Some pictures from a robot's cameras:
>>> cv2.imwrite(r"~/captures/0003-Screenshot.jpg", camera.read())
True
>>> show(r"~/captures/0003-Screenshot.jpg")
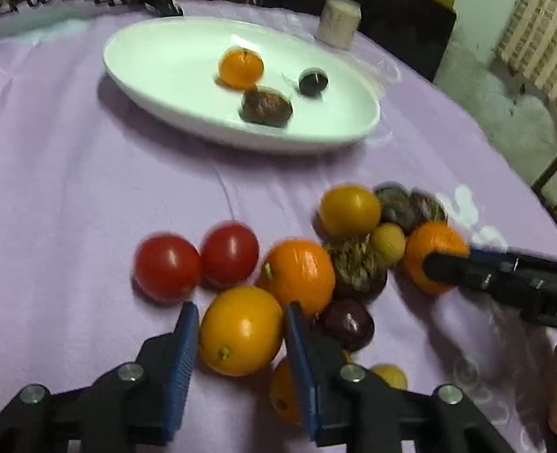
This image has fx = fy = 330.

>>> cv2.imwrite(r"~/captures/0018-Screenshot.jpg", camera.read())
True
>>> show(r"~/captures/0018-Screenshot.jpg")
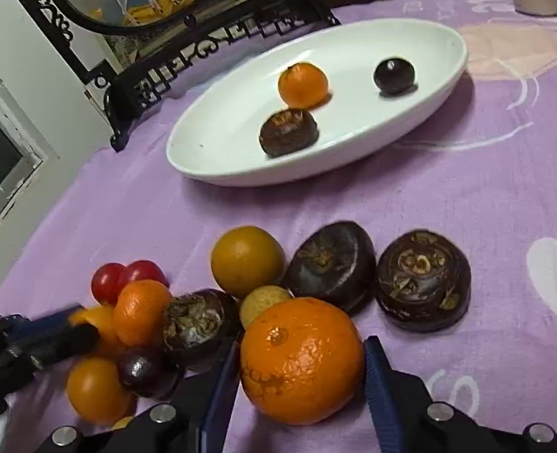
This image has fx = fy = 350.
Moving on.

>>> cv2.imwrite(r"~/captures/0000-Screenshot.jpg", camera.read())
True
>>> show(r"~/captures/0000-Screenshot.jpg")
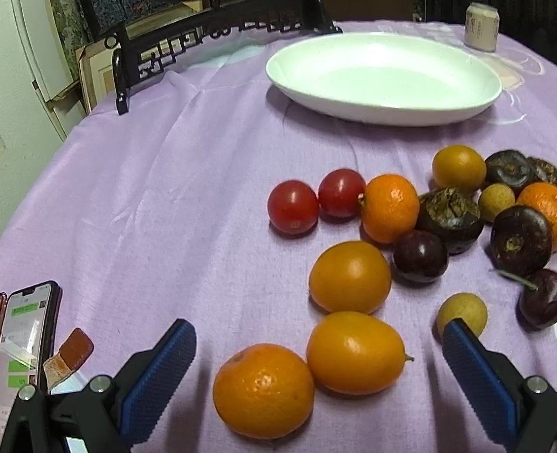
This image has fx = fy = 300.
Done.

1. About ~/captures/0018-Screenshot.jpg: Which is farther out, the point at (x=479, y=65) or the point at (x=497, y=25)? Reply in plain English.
The point at (x=497, y=25) is farther.
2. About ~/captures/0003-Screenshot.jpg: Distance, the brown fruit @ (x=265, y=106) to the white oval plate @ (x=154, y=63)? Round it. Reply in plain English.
~0.13 meters
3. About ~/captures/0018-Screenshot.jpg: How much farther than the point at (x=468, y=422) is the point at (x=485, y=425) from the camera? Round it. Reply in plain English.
The gap is 0.02 meters.
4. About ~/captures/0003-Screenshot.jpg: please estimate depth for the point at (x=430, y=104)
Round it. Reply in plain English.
It's 0.45 meters away.
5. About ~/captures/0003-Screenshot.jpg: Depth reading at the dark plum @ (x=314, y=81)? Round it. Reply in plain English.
The depth is 0.30 meters.
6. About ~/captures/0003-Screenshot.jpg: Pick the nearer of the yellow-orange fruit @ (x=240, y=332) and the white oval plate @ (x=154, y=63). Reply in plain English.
The yellow-orange fruit is closer to the camera.
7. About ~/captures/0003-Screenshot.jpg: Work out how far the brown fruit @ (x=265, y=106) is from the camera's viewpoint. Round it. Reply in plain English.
Its depth is about 0.24 meters.
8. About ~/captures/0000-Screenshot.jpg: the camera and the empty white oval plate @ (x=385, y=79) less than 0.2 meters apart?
No
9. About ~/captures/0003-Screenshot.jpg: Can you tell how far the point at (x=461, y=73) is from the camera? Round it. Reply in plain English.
It's about 1.35 meters away.
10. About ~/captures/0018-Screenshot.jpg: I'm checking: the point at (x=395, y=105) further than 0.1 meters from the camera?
Yes
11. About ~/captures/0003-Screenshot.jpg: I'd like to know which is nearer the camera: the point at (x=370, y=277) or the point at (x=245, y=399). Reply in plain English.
The point at (x=245, y=399) is nearer the lens.
